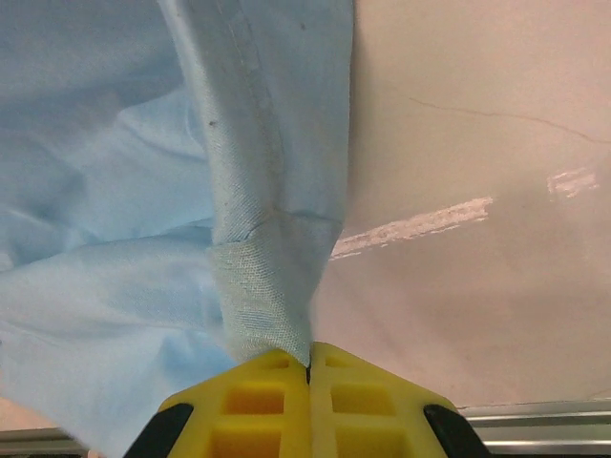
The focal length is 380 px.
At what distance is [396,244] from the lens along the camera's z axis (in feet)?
0.552

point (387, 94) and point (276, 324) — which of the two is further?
point (387, 94)

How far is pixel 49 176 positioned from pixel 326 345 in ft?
0.620

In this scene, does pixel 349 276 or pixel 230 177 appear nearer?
pixel 230 177

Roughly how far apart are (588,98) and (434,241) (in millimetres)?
73

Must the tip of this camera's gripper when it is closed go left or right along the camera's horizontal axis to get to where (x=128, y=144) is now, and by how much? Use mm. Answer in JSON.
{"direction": "left", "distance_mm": 86}

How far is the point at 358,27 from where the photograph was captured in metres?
0.131

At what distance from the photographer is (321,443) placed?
0.054 meters

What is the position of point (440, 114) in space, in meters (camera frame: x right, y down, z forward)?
(0.050, -0.042, 0.137)

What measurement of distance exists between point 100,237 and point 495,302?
0.205 meters

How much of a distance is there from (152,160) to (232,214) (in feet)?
0.376

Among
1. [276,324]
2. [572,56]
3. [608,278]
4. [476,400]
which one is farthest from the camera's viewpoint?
[476,400]

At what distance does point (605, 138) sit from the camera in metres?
0.126

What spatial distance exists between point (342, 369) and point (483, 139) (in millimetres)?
104

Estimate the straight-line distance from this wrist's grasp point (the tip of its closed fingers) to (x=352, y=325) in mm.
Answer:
109

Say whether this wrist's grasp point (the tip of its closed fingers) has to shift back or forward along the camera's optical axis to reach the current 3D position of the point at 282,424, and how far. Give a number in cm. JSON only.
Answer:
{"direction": "back", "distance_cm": 3.5}

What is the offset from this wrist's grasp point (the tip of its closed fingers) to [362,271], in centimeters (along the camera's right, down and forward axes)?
(2.7, -1.3, 8.6)

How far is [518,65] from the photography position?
0.404 feet

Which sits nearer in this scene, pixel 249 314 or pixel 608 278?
pixel 249 314

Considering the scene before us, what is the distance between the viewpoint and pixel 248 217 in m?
0.086

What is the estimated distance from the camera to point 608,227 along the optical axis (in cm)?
13.9

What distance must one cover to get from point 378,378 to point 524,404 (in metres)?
0.163

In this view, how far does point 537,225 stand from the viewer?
0.146 metres

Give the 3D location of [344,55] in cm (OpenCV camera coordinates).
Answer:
(1.5, -6.2, 13.4)

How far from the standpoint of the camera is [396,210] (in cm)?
16.0

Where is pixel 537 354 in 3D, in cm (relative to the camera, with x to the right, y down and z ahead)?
(11.0, 5.9, 17.4)

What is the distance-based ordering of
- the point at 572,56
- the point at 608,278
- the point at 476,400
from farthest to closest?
the point at 476,400 > the point at 608,278 > the point at 572,56
